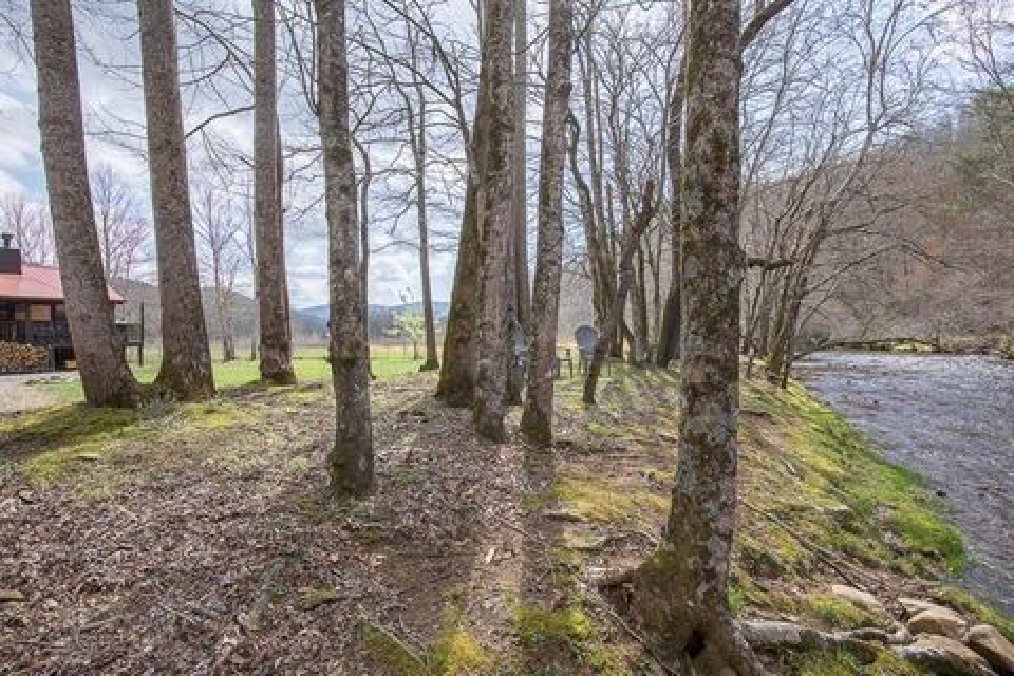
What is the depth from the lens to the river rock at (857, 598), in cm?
406.8
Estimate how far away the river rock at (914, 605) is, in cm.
407.0
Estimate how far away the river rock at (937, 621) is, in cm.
379.8
